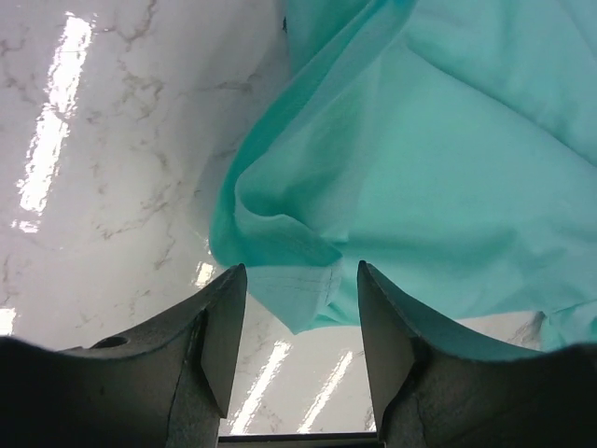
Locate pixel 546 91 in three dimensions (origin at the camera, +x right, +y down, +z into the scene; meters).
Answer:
(0.167, -0.093, 0.249)

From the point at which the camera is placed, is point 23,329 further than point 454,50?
No

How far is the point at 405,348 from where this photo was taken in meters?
0.080

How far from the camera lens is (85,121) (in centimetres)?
16.0

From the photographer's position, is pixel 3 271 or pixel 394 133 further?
pixel 394 133

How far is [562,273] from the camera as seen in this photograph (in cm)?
35.8

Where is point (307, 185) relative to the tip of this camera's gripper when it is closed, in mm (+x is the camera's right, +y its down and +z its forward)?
(4, -40, 48)

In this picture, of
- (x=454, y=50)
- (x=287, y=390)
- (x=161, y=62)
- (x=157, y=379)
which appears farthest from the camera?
(x=287, y=390)

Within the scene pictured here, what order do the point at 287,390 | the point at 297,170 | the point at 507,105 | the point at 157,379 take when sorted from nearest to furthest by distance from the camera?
the point at 157,379 < the point at 297,170 < the point at 507,105 < the point at 287,390

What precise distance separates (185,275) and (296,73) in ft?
0.417

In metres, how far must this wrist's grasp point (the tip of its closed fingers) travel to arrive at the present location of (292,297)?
0.048

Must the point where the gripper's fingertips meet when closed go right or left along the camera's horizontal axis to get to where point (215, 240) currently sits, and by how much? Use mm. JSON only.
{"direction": "left", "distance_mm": 42}

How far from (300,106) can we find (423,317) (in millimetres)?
113

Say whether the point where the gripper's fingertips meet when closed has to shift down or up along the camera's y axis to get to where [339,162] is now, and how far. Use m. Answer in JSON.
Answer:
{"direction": "up", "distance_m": 0.052}

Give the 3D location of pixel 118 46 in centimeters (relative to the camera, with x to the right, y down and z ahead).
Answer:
(-7.8, -7.6, 15.3)

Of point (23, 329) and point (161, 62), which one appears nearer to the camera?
point (161, 62)

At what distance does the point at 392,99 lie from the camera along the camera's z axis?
0.687 ft

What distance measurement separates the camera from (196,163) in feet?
0.610

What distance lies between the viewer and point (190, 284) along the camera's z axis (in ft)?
0.707

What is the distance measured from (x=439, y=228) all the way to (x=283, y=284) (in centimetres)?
14.2

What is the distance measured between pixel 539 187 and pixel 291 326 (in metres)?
0.231

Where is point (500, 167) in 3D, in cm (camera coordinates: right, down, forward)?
(14.4, -4.3, 26.6)

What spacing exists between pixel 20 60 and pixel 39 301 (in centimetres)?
11.7

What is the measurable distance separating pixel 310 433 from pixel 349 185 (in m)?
0.243

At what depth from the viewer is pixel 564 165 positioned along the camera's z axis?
290 mm

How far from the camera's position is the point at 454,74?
0.218 metres

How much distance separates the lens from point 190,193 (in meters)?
0.192
